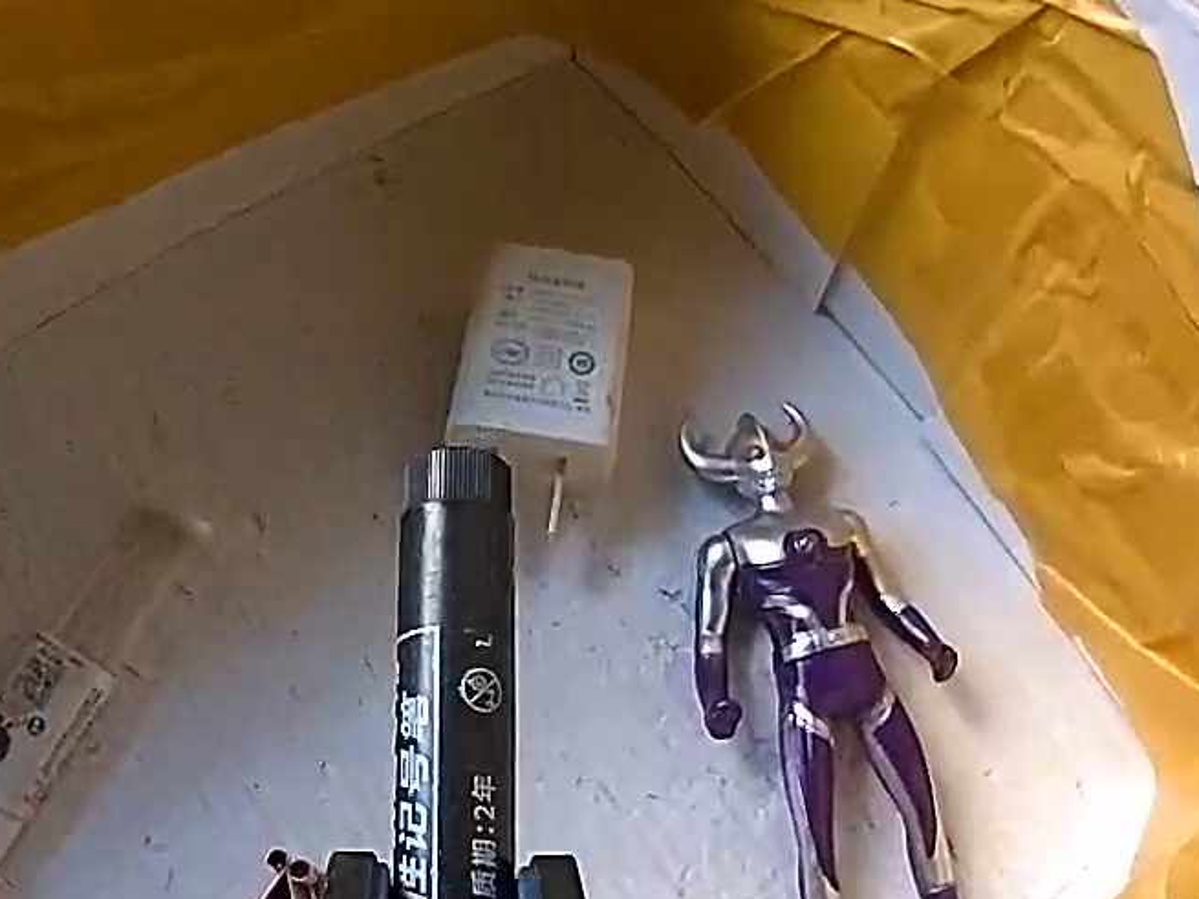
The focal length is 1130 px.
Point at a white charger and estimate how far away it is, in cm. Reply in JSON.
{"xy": [542, 359], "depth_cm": 20.1}
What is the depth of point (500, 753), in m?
0.12
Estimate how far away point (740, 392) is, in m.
0.22
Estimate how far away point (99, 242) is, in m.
0.22
